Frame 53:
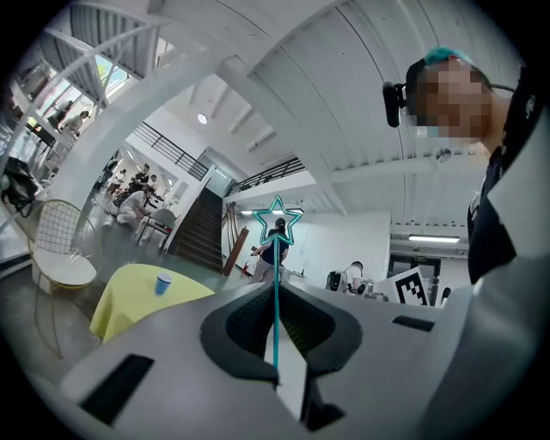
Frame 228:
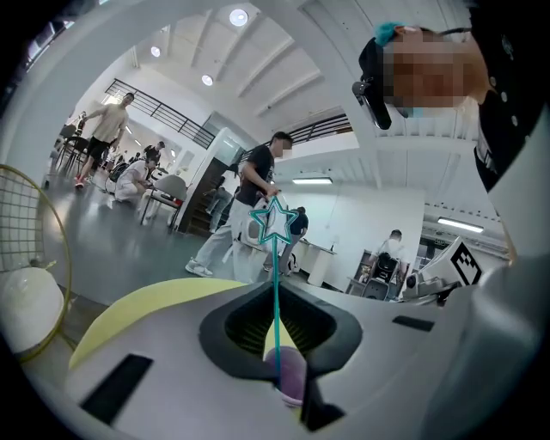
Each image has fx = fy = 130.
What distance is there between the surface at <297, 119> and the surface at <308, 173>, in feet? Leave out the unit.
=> 12.1
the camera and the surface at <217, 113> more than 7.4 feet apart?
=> Yes
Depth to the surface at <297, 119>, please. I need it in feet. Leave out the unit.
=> 16.4
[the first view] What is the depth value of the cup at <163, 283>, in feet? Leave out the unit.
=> 1.3
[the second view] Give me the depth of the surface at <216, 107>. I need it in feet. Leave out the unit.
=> 15.2
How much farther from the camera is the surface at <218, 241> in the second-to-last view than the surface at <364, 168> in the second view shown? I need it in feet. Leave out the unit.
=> 4.3
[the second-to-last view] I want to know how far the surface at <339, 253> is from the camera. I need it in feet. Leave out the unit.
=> 8.2
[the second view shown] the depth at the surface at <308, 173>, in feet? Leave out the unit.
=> 10.9
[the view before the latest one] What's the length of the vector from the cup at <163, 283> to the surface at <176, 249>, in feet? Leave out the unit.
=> 7.8
